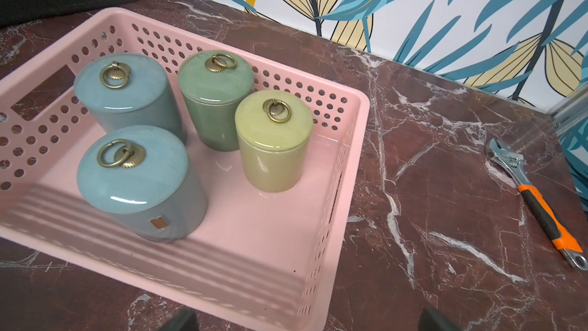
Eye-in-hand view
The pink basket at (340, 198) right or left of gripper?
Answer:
Right.
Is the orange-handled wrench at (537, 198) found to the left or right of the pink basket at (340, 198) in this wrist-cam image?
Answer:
Right.
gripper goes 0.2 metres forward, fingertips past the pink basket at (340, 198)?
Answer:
Yes.
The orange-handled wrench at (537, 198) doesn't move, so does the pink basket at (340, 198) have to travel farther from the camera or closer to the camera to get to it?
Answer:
Farther.
